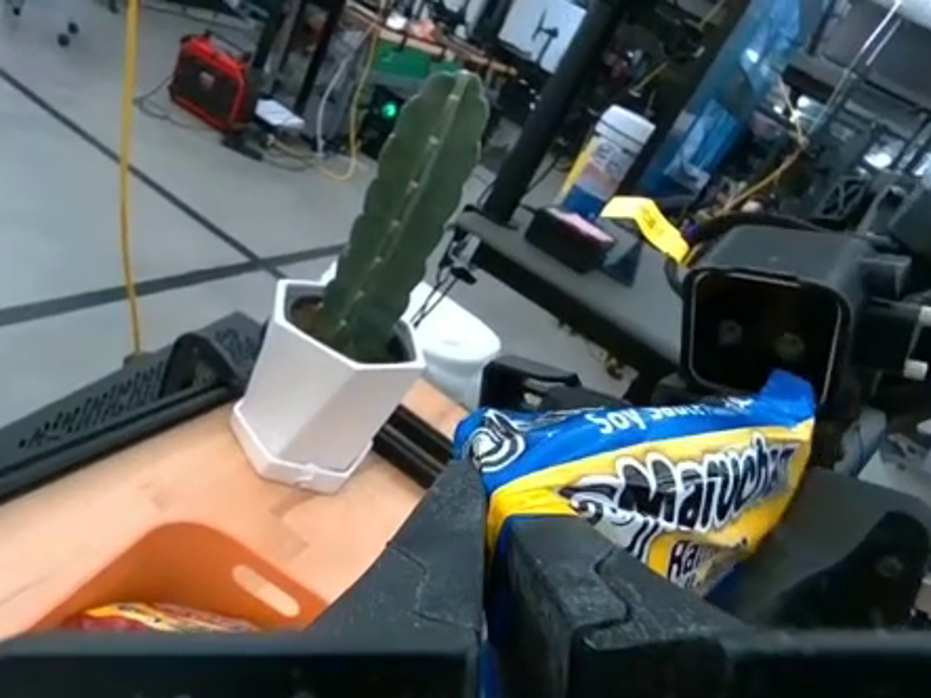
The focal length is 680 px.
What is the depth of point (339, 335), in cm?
55.3
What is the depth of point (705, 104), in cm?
90.5
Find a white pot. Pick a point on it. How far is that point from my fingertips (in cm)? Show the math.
Where the fingertips would meet: at (483, 504), depth ≈ 11.0 cm
White pot: at (318, 402), depth ≈ 54.4 cm
Ahead = object depth − fingertip depth = 54.4 − 11.0 = 43.4 cm
Right of the fingertips ≈ -9.1 cm
Down from the fingertips ≈ -0.5 cm
Total distance = √(ahead² + right² + down²) = √(43.4² + (-9.1)² + (-0.5)²) = 44.3 cm
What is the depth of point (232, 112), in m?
4.067
